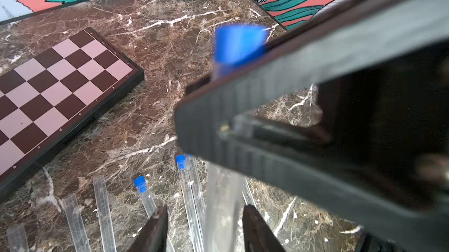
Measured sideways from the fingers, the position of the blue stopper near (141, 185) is nine centimetres to the left.
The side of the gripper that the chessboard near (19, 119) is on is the left.
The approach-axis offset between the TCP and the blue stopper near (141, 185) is thirteen centimetres.
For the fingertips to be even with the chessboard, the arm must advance sixteen centimetres.
